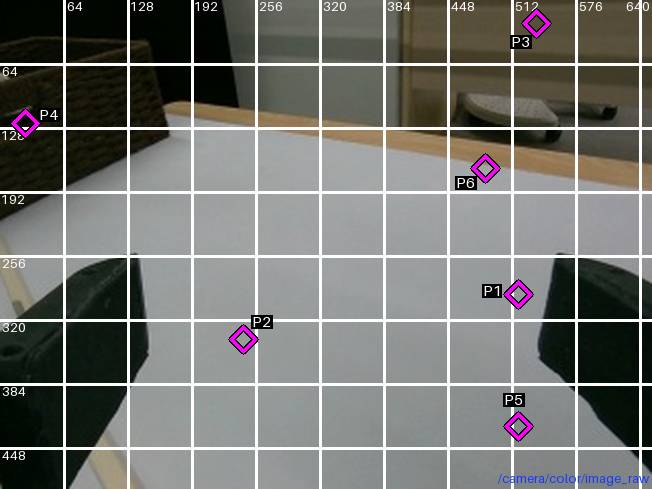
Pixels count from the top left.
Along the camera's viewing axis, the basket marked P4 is 17.4 in out.
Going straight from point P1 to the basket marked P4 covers 19.2 in.
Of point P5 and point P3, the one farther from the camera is point P3.
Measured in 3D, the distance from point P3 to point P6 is 43.1 in.
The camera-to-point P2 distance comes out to 11.1 in.
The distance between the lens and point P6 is 17.3 in.
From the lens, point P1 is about 11.6 in away.
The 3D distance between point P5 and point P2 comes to 6.4 in.
